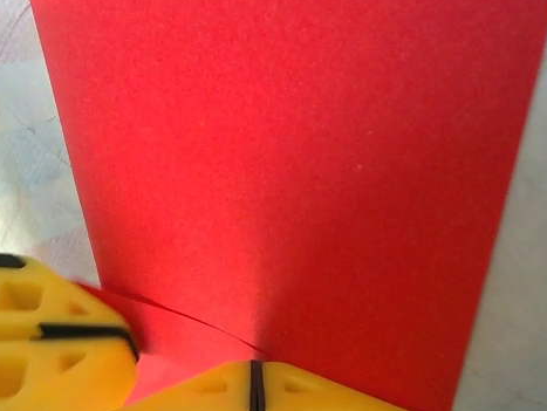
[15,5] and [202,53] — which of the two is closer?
[202,53]

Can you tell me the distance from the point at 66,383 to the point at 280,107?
0.076 metres

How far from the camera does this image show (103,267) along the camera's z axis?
0.431ft

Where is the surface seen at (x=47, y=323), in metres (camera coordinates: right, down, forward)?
(-0.055, 0.029, 0.107)

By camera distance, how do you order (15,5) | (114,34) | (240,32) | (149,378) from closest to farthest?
1. (240,32)
2. (114,34)
3. (15,5)
4. (149,378)

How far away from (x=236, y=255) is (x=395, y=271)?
33 mm

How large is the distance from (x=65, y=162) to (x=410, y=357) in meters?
0.102

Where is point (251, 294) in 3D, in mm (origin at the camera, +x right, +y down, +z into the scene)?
(-4, 17, 86)

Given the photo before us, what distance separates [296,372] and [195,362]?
0.128 feet

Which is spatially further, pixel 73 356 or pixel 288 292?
pixel 73 356

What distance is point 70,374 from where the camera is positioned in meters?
0.098

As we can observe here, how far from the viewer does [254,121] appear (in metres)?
0.070

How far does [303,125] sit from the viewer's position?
0.064 meters

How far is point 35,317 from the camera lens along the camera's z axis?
0.108 meters

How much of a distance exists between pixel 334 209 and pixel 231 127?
0.072 ft

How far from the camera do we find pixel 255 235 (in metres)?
0.079

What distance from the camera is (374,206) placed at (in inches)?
2.40

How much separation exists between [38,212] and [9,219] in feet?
0.129

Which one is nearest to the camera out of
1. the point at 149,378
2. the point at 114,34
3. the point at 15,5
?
the point at 114,34

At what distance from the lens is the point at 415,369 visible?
6.6 centimetres

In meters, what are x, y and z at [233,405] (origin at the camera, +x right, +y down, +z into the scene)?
(-0.006, 0.031, 0.070)

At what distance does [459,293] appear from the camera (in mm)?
57
